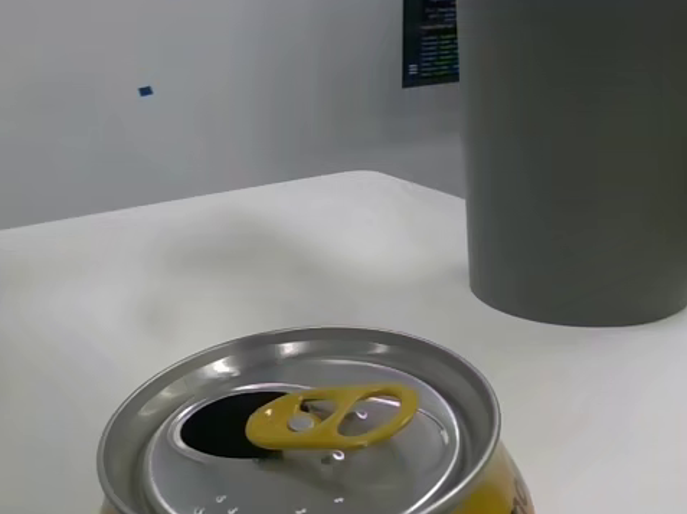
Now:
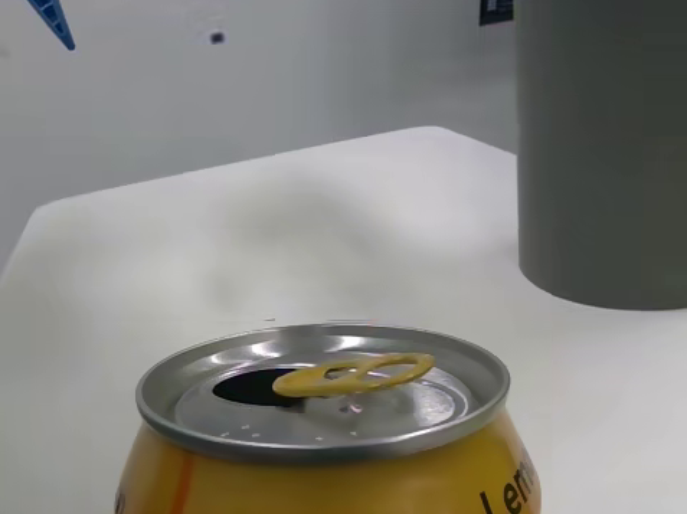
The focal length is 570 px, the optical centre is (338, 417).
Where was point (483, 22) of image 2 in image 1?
[405, 85]
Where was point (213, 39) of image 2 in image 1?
[142, 92]
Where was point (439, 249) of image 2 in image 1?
[386, 276]
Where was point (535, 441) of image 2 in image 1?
[513, 457]
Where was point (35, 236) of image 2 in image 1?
out of view
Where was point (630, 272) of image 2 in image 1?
[586, 286]
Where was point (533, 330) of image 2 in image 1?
[493, 348]
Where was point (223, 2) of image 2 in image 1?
[153, 56]
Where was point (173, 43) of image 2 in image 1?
[101, 94]
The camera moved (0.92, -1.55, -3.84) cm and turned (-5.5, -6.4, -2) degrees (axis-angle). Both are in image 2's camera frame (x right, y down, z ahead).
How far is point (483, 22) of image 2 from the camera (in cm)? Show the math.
In image 1: (405, 85)
Lens distortion: too large to triangulate
Depth by eye ~ 136.8 cm
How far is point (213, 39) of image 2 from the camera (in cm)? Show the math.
In image 1: (142, 92)
Lens distortion: too large to triangulate
Depth by eye ~ 131.8 cm
